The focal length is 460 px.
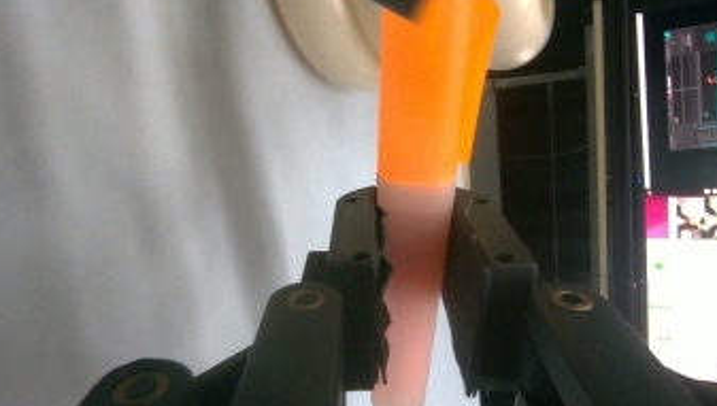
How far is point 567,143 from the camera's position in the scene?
1584 millimetres

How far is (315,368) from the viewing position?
0.06 meters

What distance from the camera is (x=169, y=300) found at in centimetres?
14.0

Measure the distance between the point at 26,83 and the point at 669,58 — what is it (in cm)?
182.2

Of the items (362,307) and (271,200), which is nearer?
(362,307)

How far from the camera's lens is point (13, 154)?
104 mm

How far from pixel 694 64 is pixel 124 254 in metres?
1.81

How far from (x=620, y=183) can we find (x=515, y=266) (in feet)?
4.02

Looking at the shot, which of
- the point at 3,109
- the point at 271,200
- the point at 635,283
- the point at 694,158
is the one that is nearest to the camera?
the point at 3,109

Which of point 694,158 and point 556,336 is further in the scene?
point 694,158

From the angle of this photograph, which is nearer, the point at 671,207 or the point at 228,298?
the point at 228,298

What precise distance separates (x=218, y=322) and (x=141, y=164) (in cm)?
5.9

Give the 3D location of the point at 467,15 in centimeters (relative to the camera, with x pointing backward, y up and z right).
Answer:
(-7.3, 3.0, 1.7)

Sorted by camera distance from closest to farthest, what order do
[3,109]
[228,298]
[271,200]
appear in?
[3,109] < [228,298] < [271,200]

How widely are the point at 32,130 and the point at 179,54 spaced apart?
0.05 m

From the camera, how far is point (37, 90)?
10.8cm

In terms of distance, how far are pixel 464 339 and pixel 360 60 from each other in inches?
5.25

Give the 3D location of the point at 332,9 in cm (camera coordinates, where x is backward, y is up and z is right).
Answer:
(-17.1, 7.2, -0.9)

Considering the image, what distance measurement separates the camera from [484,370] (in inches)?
3.06

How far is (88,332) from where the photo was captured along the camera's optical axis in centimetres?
11.8

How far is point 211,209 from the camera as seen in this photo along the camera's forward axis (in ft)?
0.51

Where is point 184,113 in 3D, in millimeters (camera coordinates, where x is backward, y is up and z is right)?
(-147, 28, -55)

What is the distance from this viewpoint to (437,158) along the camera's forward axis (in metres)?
0.09
